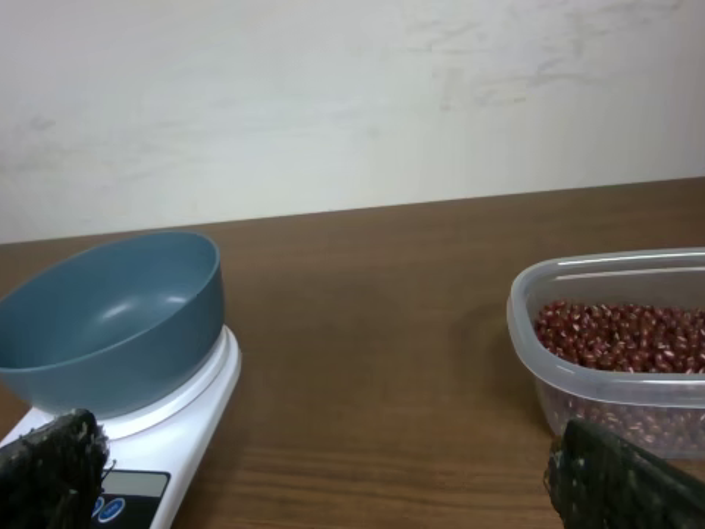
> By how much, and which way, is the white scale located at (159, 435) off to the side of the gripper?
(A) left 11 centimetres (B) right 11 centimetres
A
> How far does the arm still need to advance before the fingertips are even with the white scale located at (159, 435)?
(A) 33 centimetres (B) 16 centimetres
B
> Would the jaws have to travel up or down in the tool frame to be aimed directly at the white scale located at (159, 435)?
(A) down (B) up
A
